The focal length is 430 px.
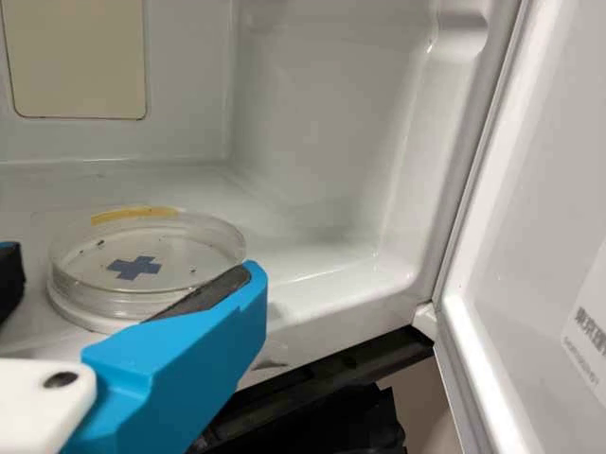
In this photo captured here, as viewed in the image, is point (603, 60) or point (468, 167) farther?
point (468, 167)

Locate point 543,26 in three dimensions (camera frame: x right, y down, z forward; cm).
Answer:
(9.6, -8.0, 17.1)

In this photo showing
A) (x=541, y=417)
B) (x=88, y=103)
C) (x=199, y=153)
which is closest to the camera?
(x=541, y=417)

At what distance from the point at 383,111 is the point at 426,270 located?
3.89 inches

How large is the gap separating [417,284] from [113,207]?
8.34 inches

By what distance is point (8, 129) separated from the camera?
13.07 inches

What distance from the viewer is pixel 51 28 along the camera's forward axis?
1.056 ft

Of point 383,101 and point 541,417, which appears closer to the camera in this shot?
point 541,417

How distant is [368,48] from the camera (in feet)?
0.862

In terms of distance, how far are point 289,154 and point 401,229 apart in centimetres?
12.9

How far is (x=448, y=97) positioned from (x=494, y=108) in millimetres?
24

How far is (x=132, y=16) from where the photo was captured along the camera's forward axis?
13.72 inches

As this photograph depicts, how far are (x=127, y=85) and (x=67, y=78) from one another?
0.148ft

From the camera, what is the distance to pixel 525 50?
0.177 meters

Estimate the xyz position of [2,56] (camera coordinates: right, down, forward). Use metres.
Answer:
(-0.220, -0.125, 0.311)

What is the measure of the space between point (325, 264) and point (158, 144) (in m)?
0.226

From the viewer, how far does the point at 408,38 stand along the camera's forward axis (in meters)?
0.236

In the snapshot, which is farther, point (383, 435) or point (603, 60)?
point (383, 435)

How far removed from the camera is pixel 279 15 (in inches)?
13.26

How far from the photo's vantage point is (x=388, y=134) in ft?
0.840

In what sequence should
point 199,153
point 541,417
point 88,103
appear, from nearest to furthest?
point 541,417 → point 88,103 → point 199,153

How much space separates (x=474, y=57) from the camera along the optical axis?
0.675ft

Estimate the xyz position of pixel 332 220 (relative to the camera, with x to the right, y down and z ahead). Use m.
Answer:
(0.022, -0.004, 0.307)
